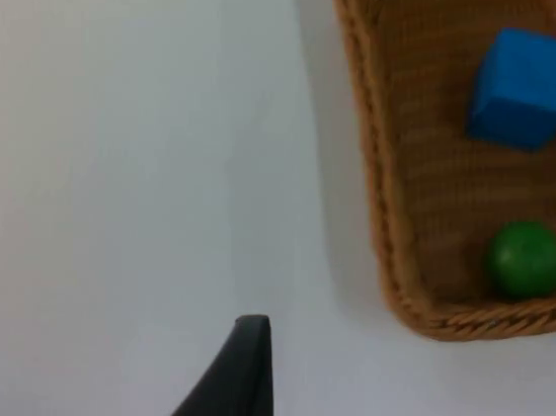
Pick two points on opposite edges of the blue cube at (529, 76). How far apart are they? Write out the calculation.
Real span ≈ 7.1 cm
Opposite edges: (513, 146), (540, 35)
Apparent span = sqrt((540 - 513)^2 + (146 - 35)^2) = 114 px
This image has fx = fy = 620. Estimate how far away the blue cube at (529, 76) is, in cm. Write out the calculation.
Distance from the camera = focal length * real span / apparent span = 620 * 7.1 / 114 = 38.6 cm
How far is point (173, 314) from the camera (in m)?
0.383
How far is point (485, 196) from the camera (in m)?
0.404
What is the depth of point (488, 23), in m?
0.458
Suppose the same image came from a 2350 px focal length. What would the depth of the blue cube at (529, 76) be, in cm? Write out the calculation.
Distance from the camera = focal length * real span / apparent span = 2350 * 7.1 / 114 = 146.4 cm
